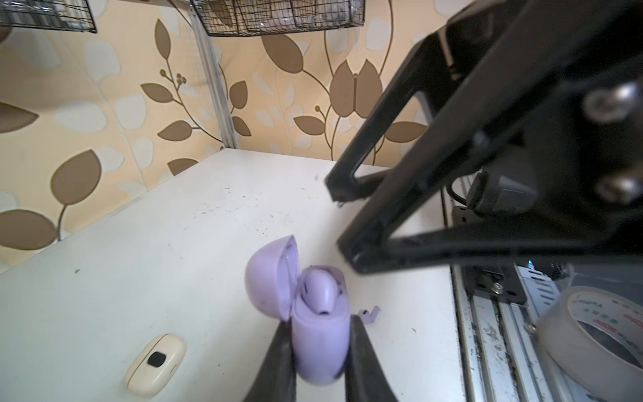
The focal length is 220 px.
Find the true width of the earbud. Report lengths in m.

The real-world width of the earbud is close to 0.013 m.

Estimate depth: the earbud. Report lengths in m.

Along the camera's viewing axis, the earbud is 0.076 m out.

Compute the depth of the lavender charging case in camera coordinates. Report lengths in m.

The lavender charging case has a depth from the camera of 0.074 m.

